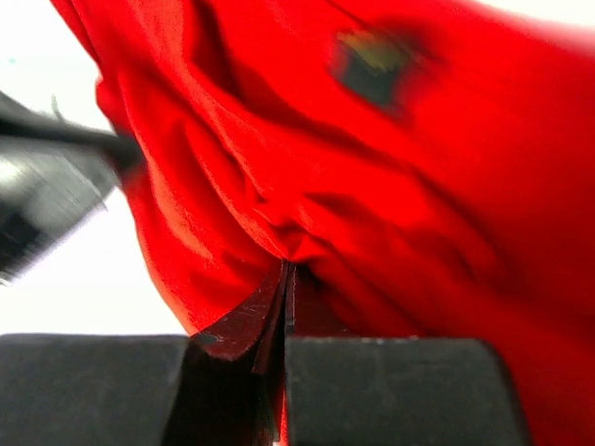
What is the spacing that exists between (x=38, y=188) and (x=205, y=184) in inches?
2.79

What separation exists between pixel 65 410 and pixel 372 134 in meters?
0.10

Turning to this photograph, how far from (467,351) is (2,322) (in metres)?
0.84

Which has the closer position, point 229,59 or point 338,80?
point 338,80

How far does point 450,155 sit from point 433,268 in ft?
0.10

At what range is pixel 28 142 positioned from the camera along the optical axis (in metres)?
0.16

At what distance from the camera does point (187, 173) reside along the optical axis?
6.22 inches

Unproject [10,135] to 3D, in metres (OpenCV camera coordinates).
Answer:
(-0.126, -0.038, 0.166)

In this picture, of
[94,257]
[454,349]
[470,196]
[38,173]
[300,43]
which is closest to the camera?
[454,349]

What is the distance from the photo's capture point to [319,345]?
3.4 centimetres

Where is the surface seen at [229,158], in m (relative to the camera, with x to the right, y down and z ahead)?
(-0.027, -0.025, 0.149)

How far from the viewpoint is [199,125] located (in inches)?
6.14

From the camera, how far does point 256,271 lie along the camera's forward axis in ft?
0.49

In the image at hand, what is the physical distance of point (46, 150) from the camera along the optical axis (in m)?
0.15

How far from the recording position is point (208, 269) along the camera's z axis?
163 mm

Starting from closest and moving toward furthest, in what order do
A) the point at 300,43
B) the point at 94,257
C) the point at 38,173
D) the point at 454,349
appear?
the point at 454,349, the point at 300,43, the point at 38,173, the point at 94,257

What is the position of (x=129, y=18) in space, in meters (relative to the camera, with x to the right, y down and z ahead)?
(-0.070, -0.086, 0.158)

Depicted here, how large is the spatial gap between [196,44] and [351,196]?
0.269 feet

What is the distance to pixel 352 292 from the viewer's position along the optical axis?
0.396 feet

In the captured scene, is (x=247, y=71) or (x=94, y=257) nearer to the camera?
(x=247, y=71)

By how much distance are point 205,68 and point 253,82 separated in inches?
0.80

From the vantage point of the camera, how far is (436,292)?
0.346 feet
